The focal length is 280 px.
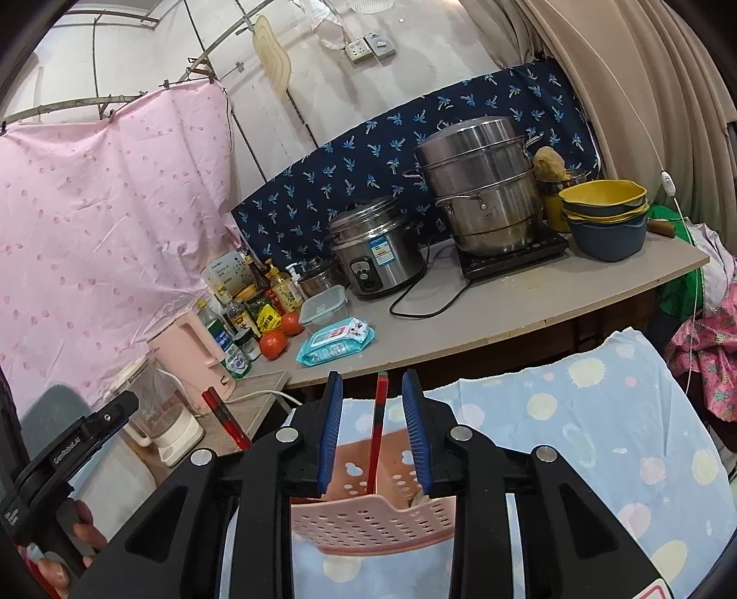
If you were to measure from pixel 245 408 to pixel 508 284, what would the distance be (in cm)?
64.5

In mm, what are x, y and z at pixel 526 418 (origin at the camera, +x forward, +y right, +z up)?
(320, 208, -145)

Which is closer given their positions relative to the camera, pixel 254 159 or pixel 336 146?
pixel 336 146

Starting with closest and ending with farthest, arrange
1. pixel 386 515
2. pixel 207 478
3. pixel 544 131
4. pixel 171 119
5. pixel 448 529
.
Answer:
1. pixel 207 478
2. pixel 386 515
3. pixel 448 529
4. pixel 544 131
5. pixel 171 119

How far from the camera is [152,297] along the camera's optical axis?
691mm

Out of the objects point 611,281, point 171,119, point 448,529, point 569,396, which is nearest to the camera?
point 448,529

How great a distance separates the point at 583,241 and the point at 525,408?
43.0 centimetres

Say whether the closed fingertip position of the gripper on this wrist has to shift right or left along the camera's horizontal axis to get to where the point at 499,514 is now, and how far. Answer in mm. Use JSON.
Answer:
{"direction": "right", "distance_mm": 27}

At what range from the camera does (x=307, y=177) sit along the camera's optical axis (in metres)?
0.970

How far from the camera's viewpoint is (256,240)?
1164 millimetres

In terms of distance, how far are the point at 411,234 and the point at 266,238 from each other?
0.674m

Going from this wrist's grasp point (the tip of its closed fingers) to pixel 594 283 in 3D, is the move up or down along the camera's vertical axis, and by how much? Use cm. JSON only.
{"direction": "up", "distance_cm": 8.8}

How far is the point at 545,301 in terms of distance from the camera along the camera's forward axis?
476 millimetres

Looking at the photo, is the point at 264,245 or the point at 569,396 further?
the point at 264,245

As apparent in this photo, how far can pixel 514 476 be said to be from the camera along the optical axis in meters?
0.062

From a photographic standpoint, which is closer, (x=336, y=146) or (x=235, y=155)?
(x=336, y=146)

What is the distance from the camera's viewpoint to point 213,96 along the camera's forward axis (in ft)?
2.759

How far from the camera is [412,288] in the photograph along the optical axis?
0.804 meters

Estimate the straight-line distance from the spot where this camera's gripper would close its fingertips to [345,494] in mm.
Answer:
206

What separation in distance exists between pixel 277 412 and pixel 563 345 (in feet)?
2.229

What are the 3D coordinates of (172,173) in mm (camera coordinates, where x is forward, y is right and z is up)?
(782, -734, 506)

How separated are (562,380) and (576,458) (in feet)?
0.440

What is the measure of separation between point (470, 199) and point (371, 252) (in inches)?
12.10

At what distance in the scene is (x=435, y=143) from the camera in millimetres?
550

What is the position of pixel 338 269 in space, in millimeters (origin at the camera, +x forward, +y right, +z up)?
(1041, -117, 146)

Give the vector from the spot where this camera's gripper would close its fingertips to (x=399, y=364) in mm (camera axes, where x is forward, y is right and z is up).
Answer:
(409, 54, -68)

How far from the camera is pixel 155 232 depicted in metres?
0.758
